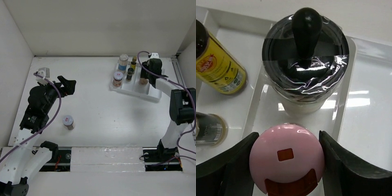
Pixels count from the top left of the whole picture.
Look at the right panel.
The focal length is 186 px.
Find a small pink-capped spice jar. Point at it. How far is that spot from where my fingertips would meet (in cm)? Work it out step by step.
Where the fingertips would meet: pixel (289, 135), depth ≈ 14.9 cm
Small pink-capped spice jar: pixel (287, 157), depth ≈ 11.1 cm
Forward = object depth − fingertip depth = 11.1 − 14.9 = -3.8 cm
Right of the fingertips ≈ 0.0 cm
Down from the fingertips ≈ 0.8 cm
Total distance = √(forward² + right² + down²) = √((-3.8)² + 0.0² + 0.8²) = 3.9 cm
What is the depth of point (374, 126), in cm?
23.1
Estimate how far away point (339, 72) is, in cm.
12.2
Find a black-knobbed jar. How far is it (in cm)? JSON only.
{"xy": [304, 63], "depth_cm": 12.1}
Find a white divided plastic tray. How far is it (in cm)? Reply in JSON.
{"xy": [384, 91], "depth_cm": 23.7}
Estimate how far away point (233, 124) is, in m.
0.232
